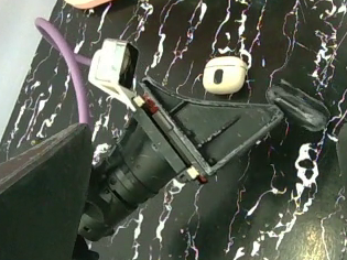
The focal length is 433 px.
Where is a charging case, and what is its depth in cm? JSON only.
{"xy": [224, 75], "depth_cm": 50.7}
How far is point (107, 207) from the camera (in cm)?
37.7
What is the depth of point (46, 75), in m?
0.727
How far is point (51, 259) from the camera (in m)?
0.113
